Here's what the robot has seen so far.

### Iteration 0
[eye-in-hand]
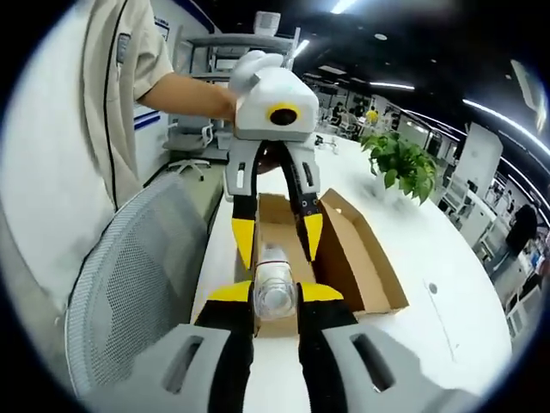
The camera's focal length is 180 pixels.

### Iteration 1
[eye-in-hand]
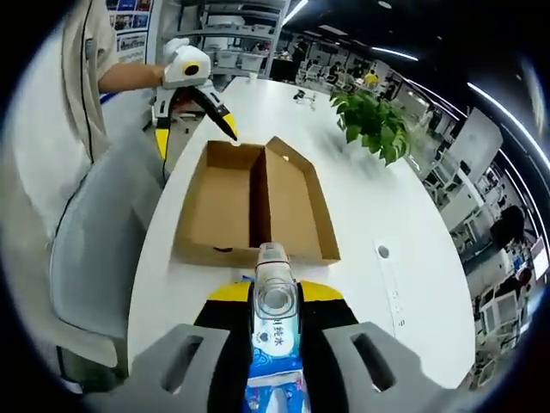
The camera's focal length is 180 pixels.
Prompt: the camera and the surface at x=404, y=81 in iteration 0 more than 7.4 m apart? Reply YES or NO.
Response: NO

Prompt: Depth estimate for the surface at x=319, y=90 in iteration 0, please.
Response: Around 5.31 m

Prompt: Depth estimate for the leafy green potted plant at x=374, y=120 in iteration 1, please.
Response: Around 0.53 m

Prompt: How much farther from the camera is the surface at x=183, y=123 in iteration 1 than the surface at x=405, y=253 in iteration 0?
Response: 1.54 m

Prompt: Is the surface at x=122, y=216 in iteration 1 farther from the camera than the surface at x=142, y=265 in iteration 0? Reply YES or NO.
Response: YES

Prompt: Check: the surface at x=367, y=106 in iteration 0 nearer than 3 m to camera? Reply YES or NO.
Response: NO

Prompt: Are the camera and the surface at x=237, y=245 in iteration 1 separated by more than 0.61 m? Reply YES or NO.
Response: NO

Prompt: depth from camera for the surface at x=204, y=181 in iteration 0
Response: Around 2.05 m

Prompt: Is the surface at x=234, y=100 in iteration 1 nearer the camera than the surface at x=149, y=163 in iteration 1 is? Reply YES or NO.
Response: NO

